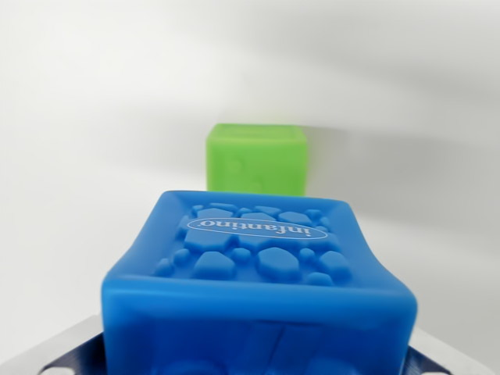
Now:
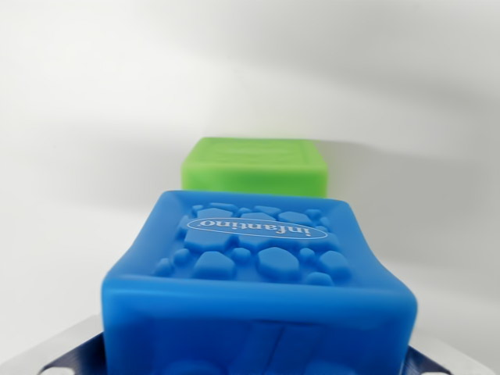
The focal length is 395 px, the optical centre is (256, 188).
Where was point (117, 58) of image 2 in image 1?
[154, 64]
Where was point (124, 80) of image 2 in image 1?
[159, 80]
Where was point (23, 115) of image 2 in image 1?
[83, 106]
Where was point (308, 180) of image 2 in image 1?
[293, 150]
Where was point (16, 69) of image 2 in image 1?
[78, 72]
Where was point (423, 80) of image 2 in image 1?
[382, 81]
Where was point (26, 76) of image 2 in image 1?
[86, 77]
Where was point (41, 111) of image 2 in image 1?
[96, 103]
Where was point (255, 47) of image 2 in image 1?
[257, 56]
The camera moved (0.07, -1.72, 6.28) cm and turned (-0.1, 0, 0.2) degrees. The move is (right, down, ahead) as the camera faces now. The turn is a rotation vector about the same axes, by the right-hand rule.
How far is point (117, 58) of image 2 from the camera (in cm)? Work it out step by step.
Match in image 1: (154, 64)
Lens distortion: small
With the camera's turn undone = (154, 64) rotated by (0.1, 0, -0.2) degrees = (154, 64)
Disparity in x = 154 - 117 = 37 px
Pixels from centre = 154 - 256 = -102 px
Depth = (focal length · move right - pixels from centre · move ahead) / disparity = (395 · 0.07 - (-102) · 6.28) / 37 = (27.65 - (-640.56)) / 37 = 668.21 / 37 = 18.1 cm
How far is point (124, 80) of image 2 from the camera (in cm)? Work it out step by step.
Match in image 1: (159, 80)
Lens distortion: small
With the camera's turn undone = (159, 80) rotated by (0.1, 0, -0.2) degrees = (159, 80)
Disparity in x = 159 - 124 = 35 px
Pixels from centre = 159 - 256 = -97 px
Depth = (focal length · move right - pixels from centre · move ahead) / disparity = (395 · 0.07 - (-97) · 6.28) / 35 = (27.65 - (-609.16)) / 35 = 636.81 / 35 = 18.2 cm
